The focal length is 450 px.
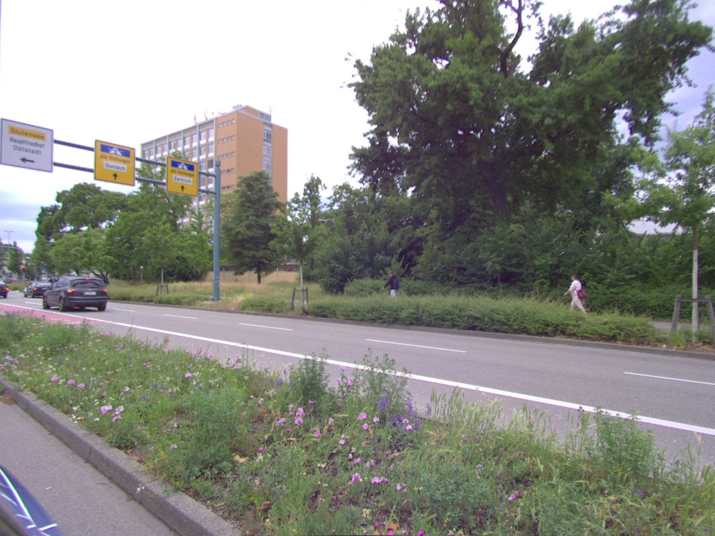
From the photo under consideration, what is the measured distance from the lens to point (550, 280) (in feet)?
60.1

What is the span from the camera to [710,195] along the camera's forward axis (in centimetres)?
922

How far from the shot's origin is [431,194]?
21619mm

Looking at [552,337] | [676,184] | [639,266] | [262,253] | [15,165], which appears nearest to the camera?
[676,184]

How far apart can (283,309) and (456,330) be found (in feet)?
29.1

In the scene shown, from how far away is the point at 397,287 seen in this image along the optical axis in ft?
68.6

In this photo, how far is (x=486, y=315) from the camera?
12.8 meters

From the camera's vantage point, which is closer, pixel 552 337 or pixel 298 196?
pixel 552 337

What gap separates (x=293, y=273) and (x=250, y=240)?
851 centimetres

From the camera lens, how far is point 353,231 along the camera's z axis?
32.0 m

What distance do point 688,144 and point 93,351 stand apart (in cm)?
1274

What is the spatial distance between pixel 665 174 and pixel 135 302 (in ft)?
98.2

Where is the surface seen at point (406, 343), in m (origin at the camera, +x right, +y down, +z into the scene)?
(1.23, 1.83, 11.09)

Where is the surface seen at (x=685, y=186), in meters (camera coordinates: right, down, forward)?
(7.36, -1.79, 9.88)

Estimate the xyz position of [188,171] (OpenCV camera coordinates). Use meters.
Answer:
(-8.71, -4.86, 23.19)

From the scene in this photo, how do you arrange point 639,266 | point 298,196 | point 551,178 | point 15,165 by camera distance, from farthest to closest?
point 298,196
point 551,178
point 15,165
point 639,266

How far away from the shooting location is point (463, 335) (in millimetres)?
13014

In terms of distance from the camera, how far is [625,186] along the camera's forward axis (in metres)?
35.5

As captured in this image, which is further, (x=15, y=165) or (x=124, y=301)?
(x=124, y=301)

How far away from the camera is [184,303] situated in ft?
82.8

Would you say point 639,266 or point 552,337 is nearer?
point 552,337

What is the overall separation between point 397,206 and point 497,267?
17.8 metres

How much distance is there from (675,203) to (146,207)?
170 feet
